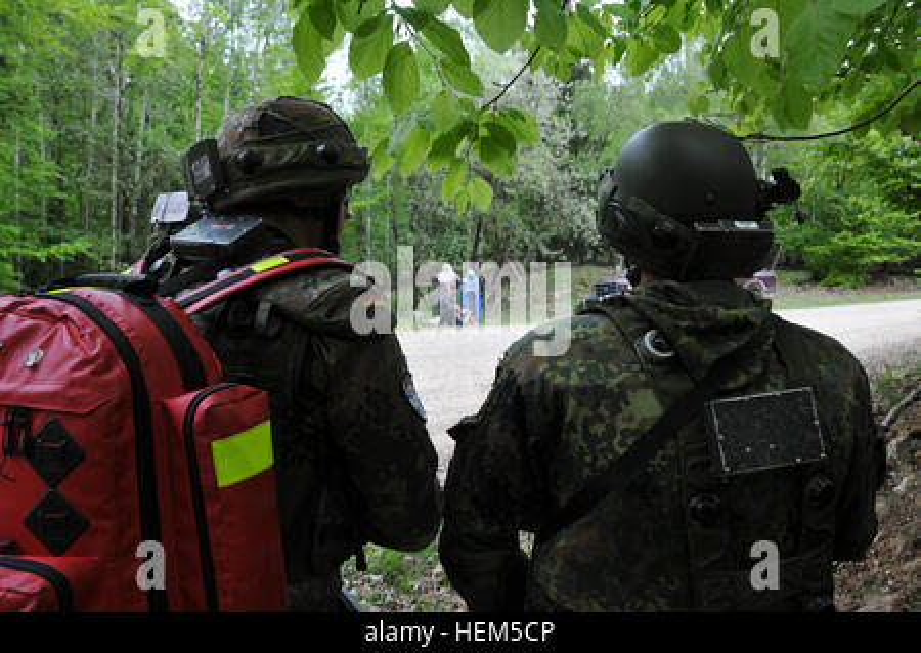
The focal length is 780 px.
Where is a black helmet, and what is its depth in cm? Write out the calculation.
Location: (690, 203)
Edges: (600, 185), (772, 226)
Span in the image = √((772 − 600)² + (226 − 185)²) = 177 px
Actual span ≈ 26.8 cm
Depth = focal length × actual span ÷ span in the image = 780 × 26.8 ÷ 177 = 118.1 cm
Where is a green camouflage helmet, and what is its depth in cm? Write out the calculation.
Location: (287, 154)
Edges: (222, 158), (367, 150)
Span in the image = √((367 − 222)² + (158 − 150)²) = 145 px
Actual span ≈ 24.6 cm
Depth = focal length × actual span ÷ span in the image = 780 × 24.6 ÷ 145 = 132.3 cm
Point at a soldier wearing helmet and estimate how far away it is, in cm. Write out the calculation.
Location: (308, 342)
Edges: (242, 109), (340, 604)
Span in the image = √((340 − 242)² + (604 − 109)²) = 505 px
Actual span ≈ 78.8 cm
Depth = focal length × actual span ÷ span in the image = 780 × 78.8 ÷ 505 = 121.7 cm
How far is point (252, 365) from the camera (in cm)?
115.1
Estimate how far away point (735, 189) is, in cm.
118.7
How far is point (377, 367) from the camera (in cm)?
119.6
